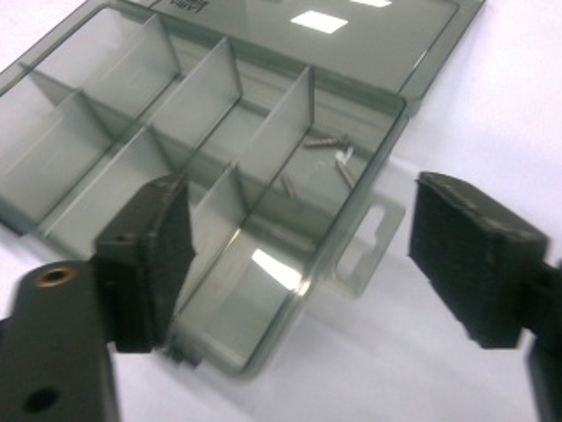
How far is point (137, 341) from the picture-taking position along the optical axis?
0.074 metres

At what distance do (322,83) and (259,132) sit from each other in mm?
43

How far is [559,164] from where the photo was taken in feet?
0.619

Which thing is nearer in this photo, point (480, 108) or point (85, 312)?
point (85, 312)

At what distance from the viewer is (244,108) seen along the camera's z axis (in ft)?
0.737

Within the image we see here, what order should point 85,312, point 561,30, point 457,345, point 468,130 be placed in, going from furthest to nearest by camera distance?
point 561,30 → point 468,130 → point 457,345 → point 85,312

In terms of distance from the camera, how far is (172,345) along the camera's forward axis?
0.139 m

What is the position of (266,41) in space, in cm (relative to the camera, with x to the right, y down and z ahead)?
(-1.0, -11.2, 25.1)

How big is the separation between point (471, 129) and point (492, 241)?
0.155 metres

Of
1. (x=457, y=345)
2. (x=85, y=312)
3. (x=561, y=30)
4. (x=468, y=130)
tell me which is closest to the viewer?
(x=85, y=312)

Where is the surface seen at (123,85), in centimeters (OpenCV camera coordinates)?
(-8.8, -7.0, 21.1)

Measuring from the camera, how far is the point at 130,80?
0.213 metres

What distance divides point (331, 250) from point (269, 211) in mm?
48

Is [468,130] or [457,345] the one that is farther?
[468,130]

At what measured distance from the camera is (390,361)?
0.157 meters

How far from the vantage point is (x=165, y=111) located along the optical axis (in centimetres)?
17.9

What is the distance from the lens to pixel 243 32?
0.257 metres

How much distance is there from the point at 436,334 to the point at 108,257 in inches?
5.45

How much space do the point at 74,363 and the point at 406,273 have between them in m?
0.147

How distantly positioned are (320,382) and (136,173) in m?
0.124

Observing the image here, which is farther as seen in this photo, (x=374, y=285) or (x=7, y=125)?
(x=7, y=125)

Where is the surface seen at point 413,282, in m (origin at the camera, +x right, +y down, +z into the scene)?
(0.059, 0.032, 0.170)

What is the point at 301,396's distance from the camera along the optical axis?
0.154 metres
